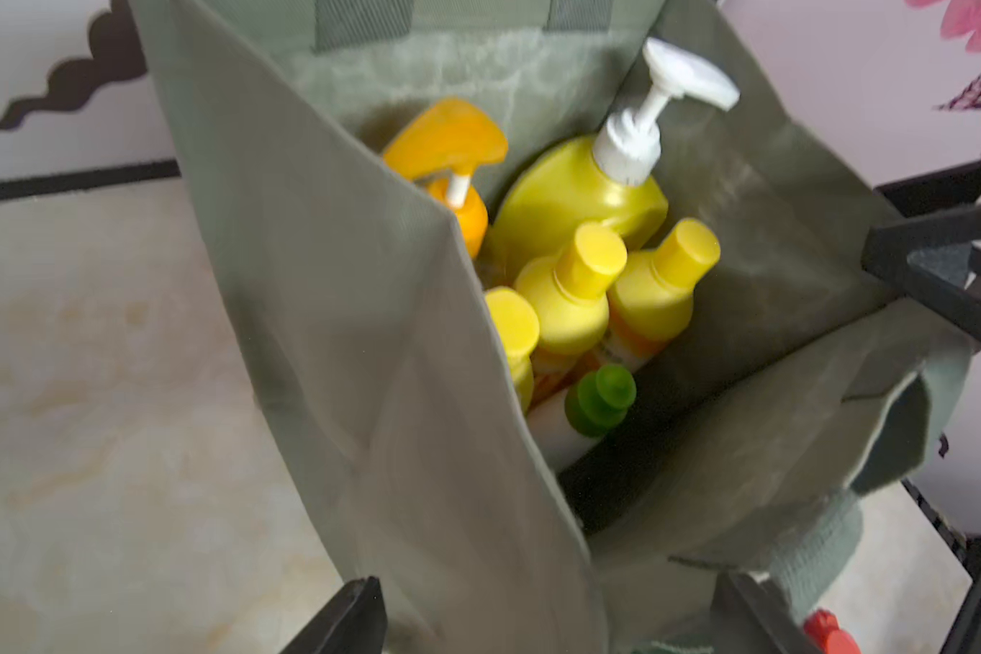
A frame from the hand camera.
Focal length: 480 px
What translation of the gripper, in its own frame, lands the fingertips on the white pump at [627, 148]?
45 mm right, 54 mm up and 213 mm forward
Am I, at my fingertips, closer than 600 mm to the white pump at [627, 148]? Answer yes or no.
yes
